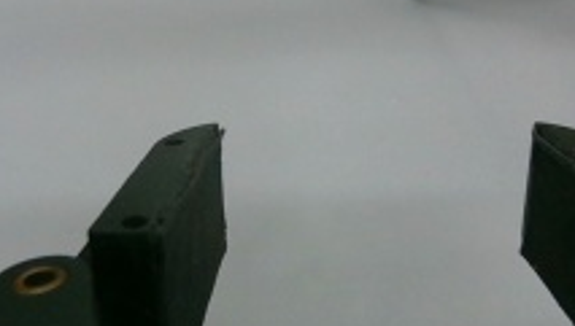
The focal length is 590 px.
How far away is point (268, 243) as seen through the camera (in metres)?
0.15

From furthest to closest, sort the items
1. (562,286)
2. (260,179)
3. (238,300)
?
(260,179) > (238,300) > (562,286)

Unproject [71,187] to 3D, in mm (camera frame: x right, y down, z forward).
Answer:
(-54, 6, 152)

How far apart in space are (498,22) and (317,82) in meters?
0.09

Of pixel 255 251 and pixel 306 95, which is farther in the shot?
pixel 306 95

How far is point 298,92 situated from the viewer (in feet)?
0.61

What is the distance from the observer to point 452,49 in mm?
215

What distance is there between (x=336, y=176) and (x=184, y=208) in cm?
9.0

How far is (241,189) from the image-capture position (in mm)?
158

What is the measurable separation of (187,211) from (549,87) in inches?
6.69

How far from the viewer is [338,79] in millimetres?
194

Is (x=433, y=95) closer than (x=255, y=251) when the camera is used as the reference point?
No

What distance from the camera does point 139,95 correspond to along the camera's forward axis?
0.583 ft

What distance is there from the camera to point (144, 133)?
0.549ft

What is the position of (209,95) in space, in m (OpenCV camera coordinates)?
(-0.024, -0.021, 0.181)

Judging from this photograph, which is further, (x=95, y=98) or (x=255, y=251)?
(x=95, y=98)

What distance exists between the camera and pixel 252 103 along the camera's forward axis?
181 mm

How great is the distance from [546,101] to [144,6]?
0.15m

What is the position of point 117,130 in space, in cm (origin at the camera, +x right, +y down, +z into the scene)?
(-4.7, -0.9, 16.7)

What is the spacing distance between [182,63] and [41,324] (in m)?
0.14

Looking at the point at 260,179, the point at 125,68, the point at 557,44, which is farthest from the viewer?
the point at 557,44

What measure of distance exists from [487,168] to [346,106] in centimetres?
4.7

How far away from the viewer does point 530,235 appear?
0.10 m
